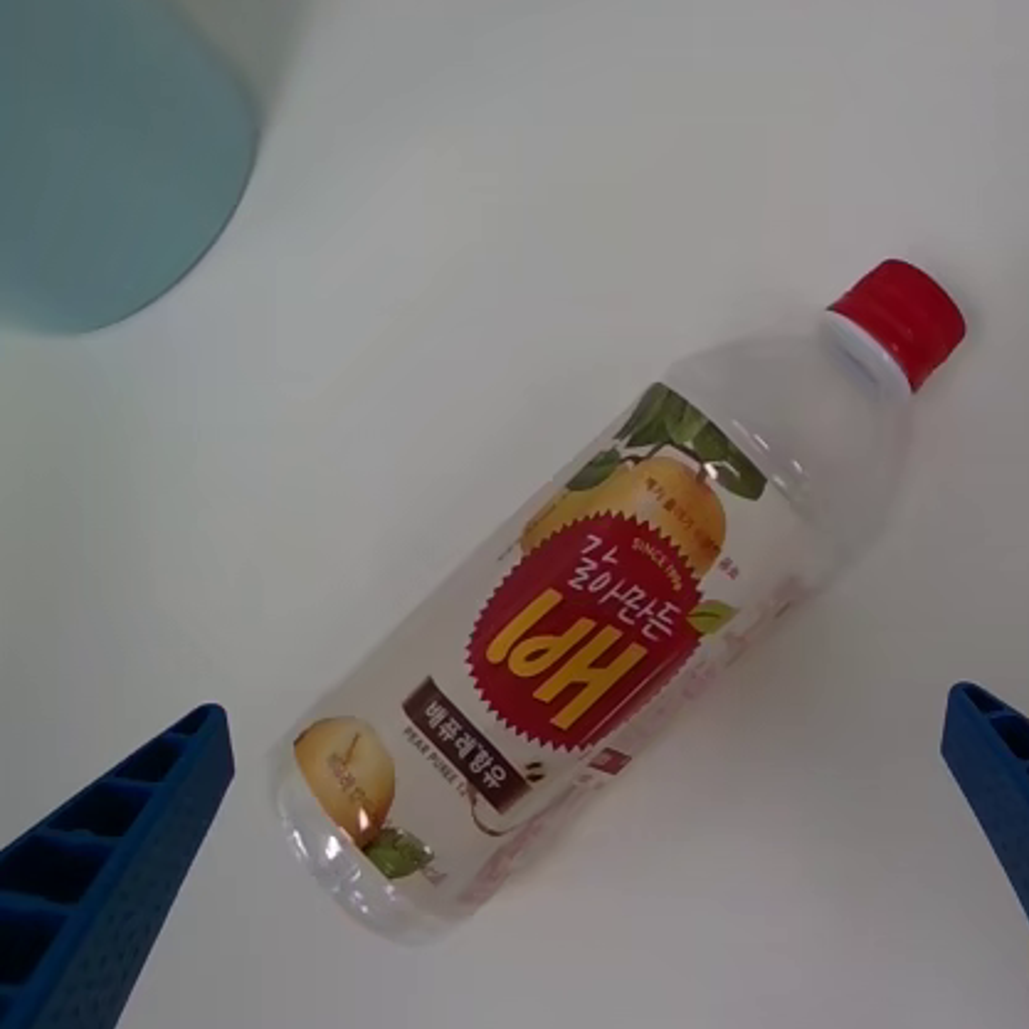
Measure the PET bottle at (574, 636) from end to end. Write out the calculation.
Physical size ≈ 20.7 cm
Opposite edges: (316, 878), (943, 292)
Size in pixels = sqrt((943 - 316)^2 + (878 - 292)^2) = 858 px
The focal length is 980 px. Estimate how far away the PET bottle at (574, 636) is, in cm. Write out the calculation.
Depth = focal length * physical size / size in pixels = 980 * 20.7 / 858 = 23.6 cm
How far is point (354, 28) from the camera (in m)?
0.41
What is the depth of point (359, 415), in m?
0.34
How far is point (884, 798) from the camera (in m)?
0.25
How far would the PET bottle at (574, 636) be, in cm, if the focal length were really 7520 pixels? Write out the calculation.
Depth = focal length * physical size / size in pixels = 7520 * 20.7 / 858 = 181.4 cm
